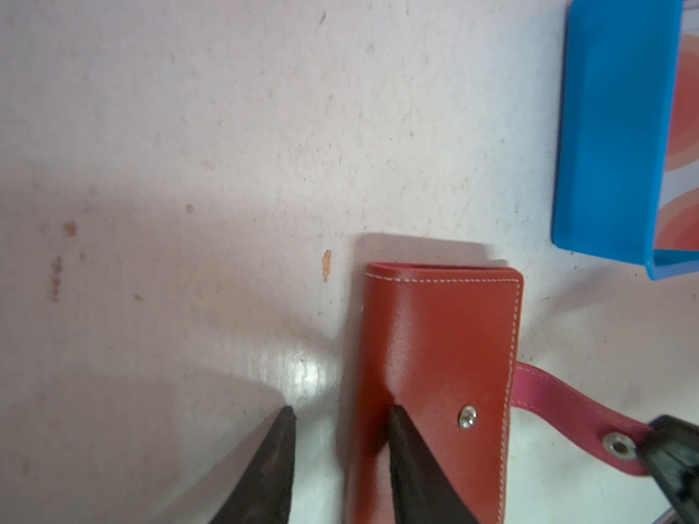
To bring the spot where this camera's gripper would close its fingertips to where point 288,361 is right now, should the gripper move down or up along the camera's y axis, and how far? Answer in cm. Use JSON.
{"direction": "up", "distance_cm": 1.9}

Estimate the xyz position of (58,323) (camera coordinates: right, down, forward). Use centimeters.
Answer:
(-6.9, 1.4, 6.8)

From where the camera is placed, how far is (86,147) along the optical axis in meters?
0.067

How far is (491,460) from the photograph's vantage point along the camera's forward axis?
0.395 feet

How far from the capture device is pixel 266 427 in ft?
0.308

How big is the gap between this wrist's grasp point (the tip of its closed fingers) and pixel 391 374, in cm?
2.3

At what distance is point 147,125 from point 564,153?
0.561ft

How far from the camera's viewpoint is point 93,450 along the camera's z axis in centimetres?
7.4

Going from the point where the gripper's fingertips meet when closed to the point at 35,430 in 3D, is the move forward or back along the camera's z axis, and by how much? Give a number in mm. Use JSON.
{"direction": "back", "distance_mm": 27}

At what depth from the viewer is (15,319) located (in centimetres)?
6.4

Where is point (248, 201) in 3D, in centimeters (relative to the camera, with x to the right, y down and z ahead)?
(-2.9, -1.6, 8.4)

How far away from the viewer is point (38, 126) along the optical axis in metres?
0.063

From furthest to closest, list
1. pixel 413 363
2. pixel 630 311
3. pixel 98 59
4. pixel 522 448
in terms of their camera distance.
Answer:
pixel 630 311
pixel 522 448
pixel 413 363
pixel 98 59

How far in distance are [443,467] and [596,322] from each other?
14.0 centimetres

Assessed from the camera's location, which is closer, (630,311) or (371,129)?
(371,129)

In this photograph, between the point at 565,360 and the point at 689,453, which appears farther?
the point at 565,360

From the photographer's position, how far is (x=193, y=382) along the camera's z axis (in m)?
0.083

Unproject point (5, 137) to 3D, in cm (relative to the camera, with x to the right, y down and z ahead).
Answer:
(-7.4, -2.5, 6.1)

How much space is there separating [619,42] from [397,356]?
14.9 cm

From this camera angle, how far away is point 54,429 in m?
0.070

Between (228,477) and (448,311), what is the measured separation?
0.086m

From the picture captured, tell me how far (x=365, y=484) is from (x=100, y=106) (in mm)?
124

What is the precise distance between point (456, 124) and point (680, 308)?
0.890ft

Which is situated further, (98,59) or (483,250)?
(483,250)

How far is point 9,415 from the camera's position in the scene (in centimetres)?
6.6

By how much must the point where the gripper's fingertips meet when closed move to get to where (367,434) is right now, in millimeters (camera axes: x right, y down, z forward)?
(9, 2, 1)

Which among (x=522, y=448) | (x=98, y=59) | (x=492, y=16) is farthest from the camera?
(x=522, y=448)
